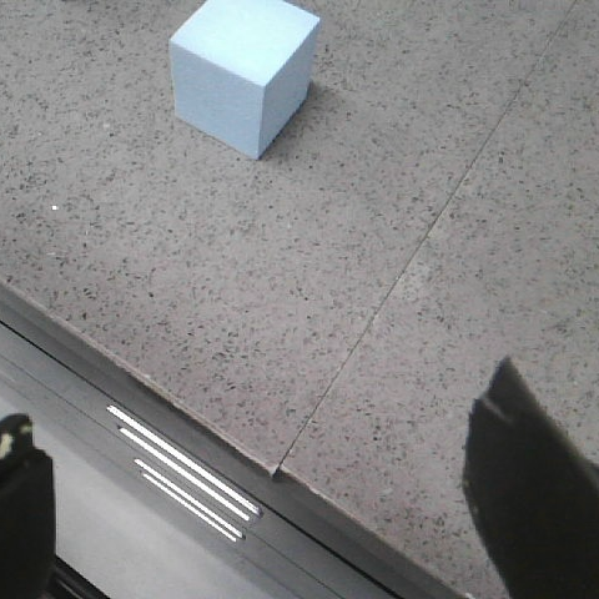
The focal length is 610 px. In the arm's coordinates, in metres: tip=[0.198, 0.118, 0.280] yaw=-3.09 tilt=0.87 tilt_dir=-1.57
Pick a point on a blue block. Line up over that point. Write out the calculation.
Blue block: at (243, 74)
Going straight down, the gripper lands at: (236, 553)
Offset right in the image ≈ 0.004 m
Offset up in the image ≈ 0.215 m
Image right, in the arm's axes = (cos(yaw), sin(yaw)) = (cos(-3.09), sin(-3.09)) = (-0.999, -0.052)
Image up, in the arm's axes = (-sin(yaw), cos(yaw)) = (0.052, -0.999)
Move = offset right × image right + offset up × image up = 0.004 × (-0.999, -0.052) + 0.215 × (0.052, -0.999) = (0.007, -0.215) m
Target = tip + move = (0.198, 0.118) + (0.007, -0.215) = (0.205, -0.097) m
Distance to move = √(0.007² + (-0.215)²) = 0.215 m
Lined up to begin with (within 0.02 m)? 0.215 ≥ 0.02, so no
